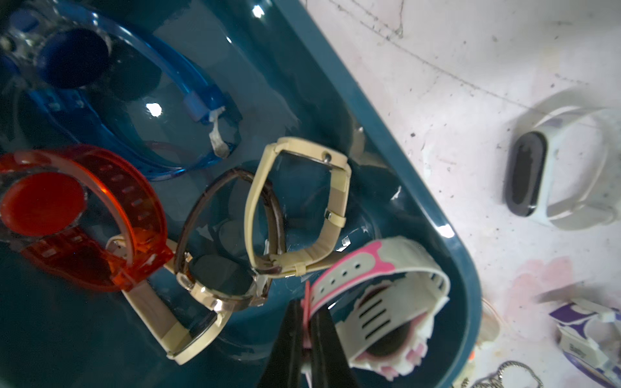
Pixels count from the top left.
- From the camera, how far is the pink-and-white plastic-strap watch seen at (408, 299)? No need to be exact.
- Estimated at 8 centimetres.
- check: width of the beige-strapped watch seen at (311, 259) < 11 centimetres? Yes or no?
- yes
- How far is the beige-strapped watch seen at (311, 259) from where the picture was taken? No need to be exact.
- It's about 11 centimetres away.
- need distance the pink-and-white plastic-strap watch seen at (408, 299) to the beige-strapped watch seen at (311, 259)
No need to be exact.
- Around 5 centimetres, point to point.
